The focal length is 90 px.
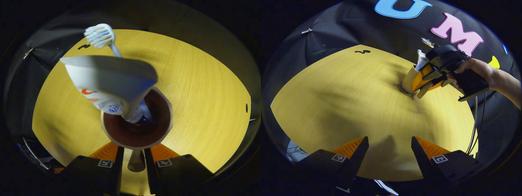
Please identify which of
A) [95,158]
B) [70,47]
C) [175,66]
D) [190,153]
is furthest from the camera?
[70,47]

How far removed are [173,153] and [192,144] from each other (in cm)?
13.9

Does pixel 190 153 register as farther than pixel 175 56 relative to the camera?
No

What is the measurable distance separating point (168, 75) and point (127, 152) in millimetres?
234

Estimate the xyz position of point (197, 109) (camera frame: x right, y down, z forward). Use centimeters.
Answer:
(16.8, 3.2, 17.0)

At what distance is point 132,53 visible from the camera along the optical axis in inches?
9.38

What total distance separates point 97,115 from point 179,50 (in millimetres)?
349

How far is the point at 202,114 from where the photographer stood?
0.16m

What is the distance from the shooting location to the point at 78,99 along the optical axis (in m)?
0.21

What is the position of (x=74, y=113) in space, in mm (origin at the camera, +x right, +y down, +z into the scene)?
(-159, 50, 207)

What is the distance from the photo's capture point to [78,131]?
0.19m

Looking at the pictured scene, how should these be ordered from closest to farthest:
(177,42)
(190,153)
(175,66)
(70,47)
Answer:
(190,153), (175,66), (177,42), (70,47)

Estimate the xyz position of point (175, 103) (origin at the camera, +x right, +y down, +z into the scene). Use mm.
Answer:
(103, 16, 183)

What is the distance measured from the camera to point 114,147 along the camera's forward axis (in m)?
0.10

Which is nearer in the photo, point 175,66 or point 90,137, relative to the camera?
point 90,137

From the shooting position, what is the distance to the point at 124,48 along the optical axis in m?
0.25

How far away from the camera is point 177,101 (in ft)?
0.60

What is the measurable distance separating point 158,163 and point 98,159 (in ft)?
0.20

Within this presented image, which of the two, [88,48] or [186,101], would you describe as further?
[88,48]

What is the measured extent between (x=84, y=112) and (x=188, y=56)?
1.258ft

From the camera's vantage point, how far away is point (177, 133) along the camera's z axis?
0.532 feet

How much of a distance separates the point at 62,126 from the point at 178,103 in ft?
1.13

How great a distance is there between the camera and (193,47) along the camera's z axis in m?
0.23
